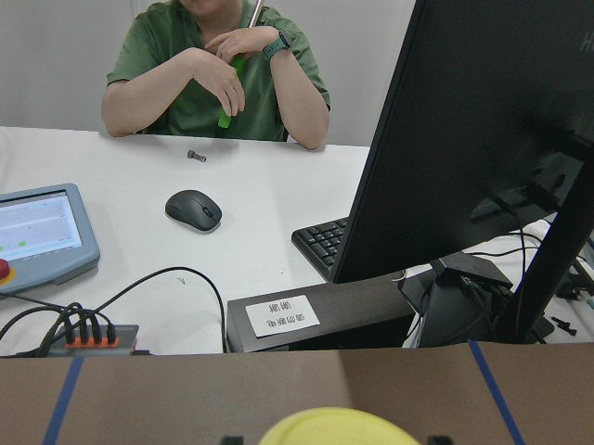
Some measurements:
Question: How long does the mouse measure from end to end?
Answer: 9.7 cm

